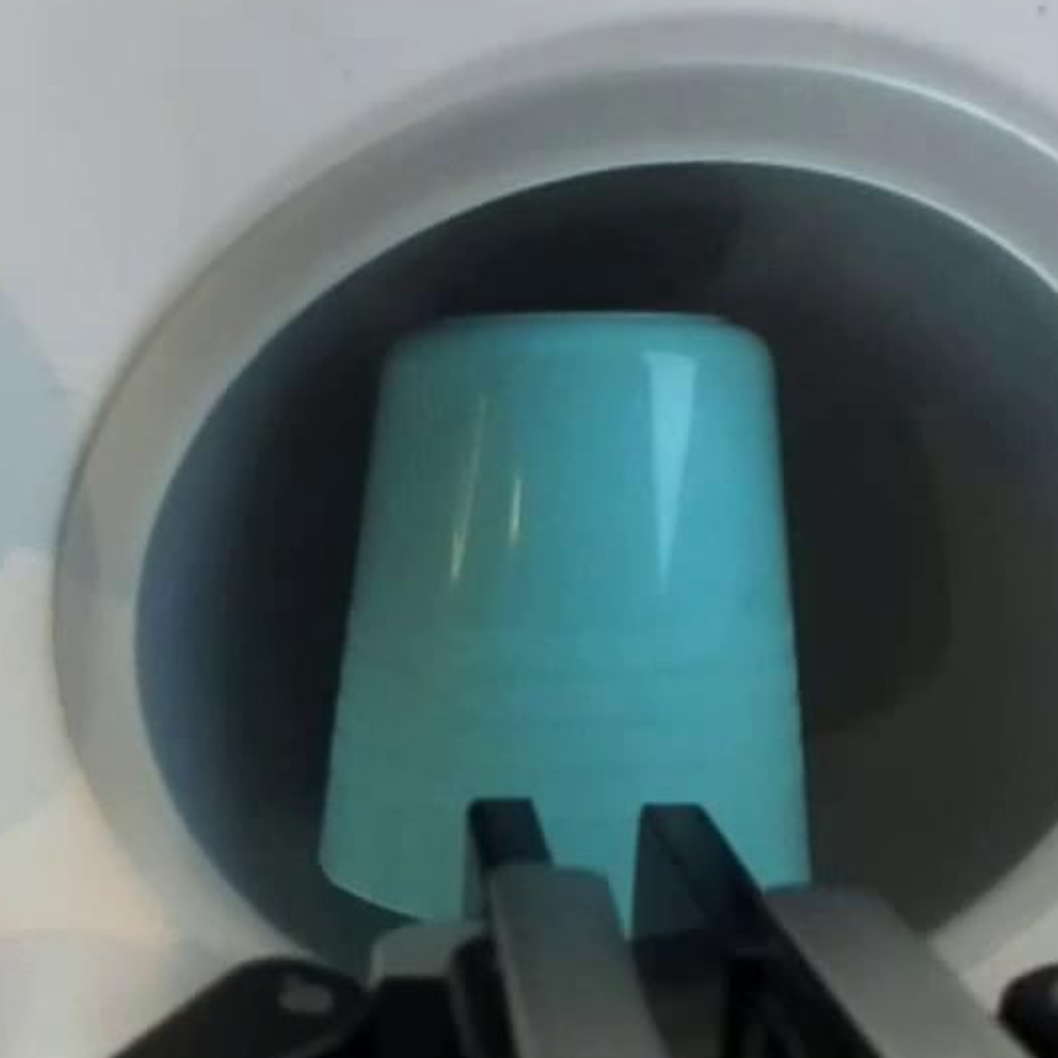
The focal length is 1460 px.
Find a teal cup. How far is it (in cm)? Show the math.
Pixel: (565, 663)
Opposite edges: (349, 618), (790, 618)
Apparent span = 790 - 349 = 441 px
Physical span ~ 5.2 cm
Distance from the camera = focal length * physical span / apparent span = 1460 * 5.2 / 441 = 17.2 cm
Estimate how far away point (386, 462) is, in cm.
18.0
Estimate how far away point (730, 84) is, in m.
0.16
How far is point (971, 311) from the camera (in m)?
0.18
